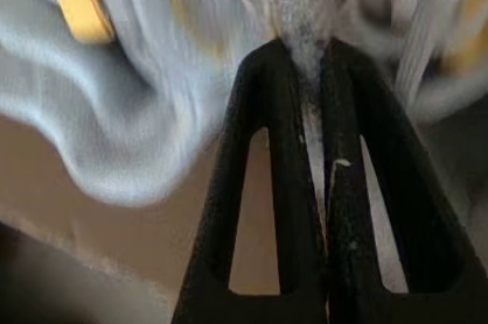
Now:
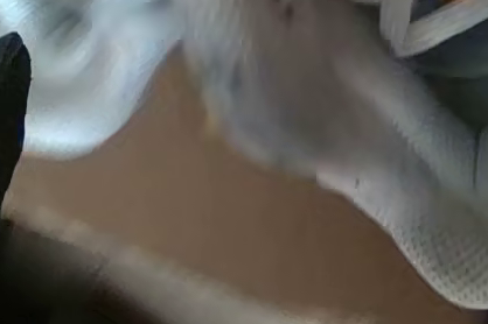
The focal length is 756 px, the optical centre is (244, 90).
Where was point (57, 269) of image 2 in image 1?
[54, 303]
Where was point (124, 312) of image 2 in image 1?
out of view
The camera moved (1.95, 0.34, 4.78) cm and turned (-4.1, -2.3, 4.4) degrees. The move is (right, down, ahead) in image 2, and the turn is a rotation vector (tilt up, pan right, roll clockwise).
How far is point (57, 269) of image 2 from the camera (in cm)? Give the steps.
In image 1: (54, 303)
Lens distortion: small
With the camera's turn undone = (54, 303) rotated by (4.1, 2.3, -4.4) degrees = (103, 256)
Parallax in x = 103 - 57 = 46 px
Pixels from centre = 103 - 244 = -141 px
Depth = (focal length · move right - pixels from centre · move ahead) / parallax = (756 · 1.95 - (-141) · 4.78) / 46 = (1474.2 - (-673.98)) / 46 = 2148.18 / 46 = 46.7 cm
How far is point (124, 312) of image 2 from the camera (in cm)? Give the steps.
In image 1: out of view, so can't triangulate
Depth by eye ≈ 49.1 cm
